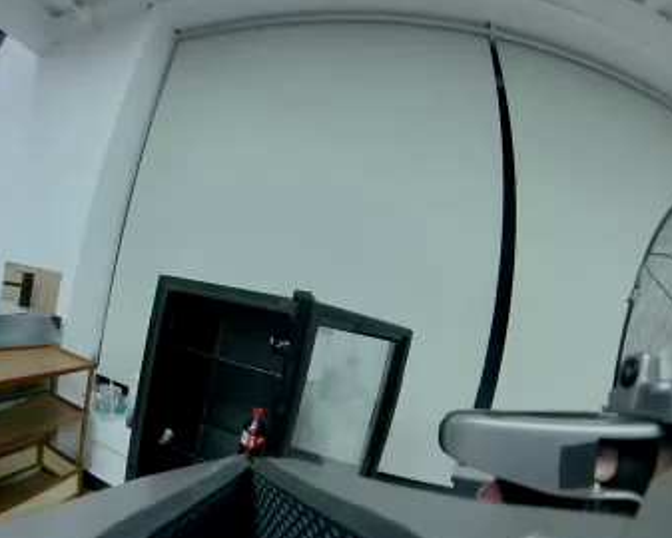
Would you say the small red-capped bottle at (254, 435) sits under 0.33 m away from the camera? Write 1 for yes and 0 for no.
0
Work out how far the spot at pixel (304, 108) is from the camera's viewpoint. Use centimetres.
I'd estimate 131.7 cm.
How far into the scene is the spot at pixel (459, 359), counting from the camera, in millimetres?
The camera is 1099 mm from the spot at pixel (459, 359).
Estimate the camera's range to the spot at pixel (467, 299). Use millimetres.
1140 mm from the camera.
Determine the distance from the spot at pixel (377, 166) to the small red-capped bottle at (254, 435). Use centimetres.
They're about 107.7 cm apart.
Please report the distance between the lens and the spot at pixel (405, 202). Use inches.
47.8 in or so.
